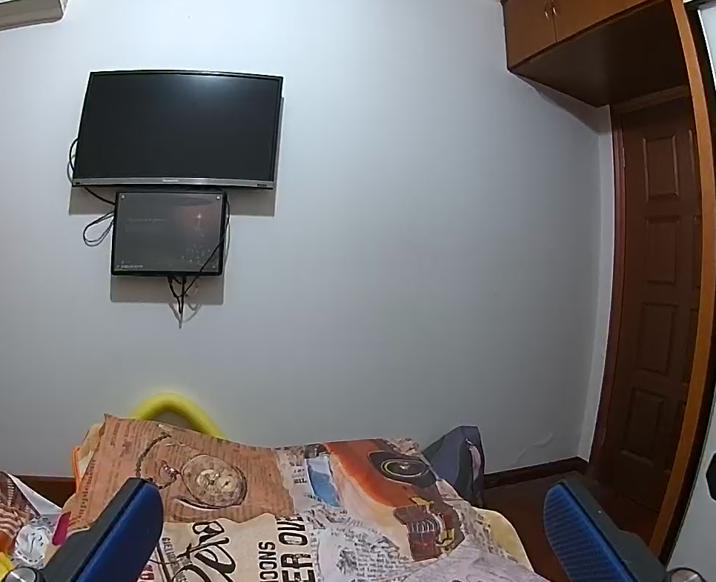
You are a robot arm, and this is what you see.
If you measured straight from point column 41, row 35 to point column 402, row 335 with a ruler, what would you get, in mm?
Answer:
Measured point to point, point column 41, row 35 and point column 402, row 335 are 1989 millimeters apart.
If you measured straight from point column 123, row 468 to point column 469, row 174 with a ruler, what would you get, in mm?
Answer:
Measured point to point, point column 123, row 468 and point column 469, row 174 are 1731 millimeters apart.
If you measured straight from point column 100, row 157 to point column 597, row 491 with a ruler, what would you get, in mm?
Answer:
Measured point to point, point column 100, row 157 and point column 597, row 491 are 2672 millimeters apart.
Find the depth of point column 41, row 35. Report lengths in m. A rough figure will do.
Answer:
The distance from the camera to point column 41, row 35 is 1.30 meters.
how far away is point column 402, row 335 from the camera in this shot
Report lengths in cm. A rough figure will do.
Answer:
In this image, the depth of point column 402, row 335 is roughly 183 centimeters.
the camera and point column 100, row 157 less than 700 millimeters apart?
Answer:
nope
